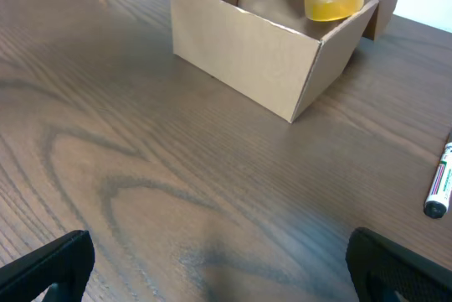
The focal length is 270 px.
<question>If the end effector wanted to touch the box @ (275, 54), how should it shift along each of its own axes, in centimeters?</question>
<answer>Right 5.6 centimeters, up 4.6 centimeters, forward 20.9 centimeters</answer>
<question>how much further does the gripper need to advance to be level with the white marker @ (438, 200)
In centimeters, please.</question>
<answer>~12.5 centimeters</answer>
<question>Can you see if the white marker @ (438, 200) is left of the fingertips?</question>
<answer>No</answer>
